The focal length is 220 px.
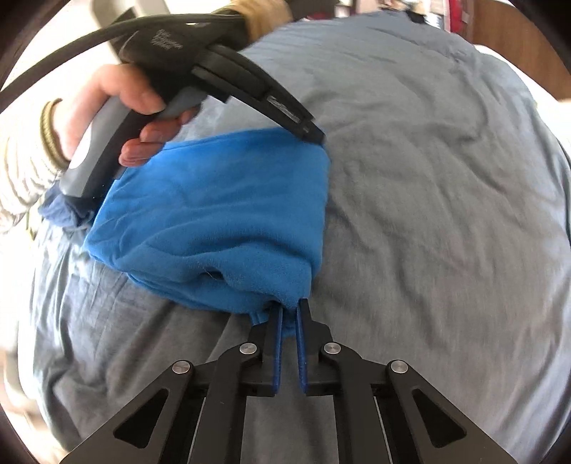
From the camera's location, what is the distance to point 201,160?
195 mm

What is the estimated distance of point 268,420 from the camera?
0.120m

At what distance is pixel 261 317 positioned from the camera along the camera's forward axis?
5.27 inches

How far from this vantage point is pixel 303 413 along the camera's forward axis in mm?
118

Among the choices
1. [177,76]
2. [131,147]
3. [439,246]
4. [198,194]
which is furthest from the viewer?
[198,194]

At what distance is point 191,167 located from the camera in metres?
0.194

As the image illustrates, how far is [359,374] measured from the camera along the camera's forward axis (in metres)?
0.063

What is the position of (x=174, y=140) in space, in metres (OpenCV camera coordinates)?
(-0.191, -0.177, 0.306)

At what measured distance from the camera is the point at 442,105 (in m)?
0.219

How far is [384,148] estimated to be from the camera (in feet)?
0.669

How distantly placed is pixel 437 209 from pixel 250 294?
17.6 centimetres

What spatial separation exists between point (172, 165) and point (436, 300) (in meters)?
0.275

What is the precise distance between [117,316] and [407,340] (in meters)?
0.286

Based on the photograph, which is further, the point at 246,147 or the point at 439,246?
the point at 246,147

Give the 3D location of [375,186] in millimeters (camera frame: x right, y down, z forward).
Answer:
(83, -54, 188)

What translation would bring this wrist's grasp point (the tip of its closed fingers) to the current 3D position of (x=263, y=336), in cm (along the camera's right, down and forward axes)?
(-1.2, 0.5, -3.7)

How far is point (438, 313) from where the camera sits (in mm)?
128

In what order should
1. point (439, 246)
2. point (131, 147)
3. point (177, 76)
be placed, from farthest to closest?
point (439, 246) → point (131, 147) → point (177, 76)

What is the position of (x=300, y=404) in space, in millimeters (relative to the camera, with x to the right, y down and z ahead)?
(9, 109, 121)

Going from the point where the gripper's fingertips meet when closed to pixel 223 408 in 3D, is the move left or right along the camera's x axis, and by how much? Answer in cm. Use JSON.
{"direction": "left", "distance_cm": 1.9}

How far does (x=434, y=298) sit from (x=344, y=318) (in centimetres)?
7.2

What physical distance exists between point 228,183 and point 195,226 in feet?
0.169

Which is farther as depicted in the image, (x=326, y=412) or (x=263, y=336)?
(x=326, y=412)

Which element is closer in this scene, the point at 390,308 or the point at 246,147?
the point at 390,308

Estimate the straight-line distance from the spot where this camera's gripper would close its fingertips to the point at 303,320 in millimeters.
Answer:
27

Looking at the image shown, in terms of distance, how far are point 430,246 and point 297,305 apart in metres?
0.121

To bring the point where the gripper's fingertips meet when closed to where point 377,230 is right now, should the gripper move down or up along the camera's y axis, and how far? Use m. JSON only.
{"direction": "up", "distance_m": 0.048}
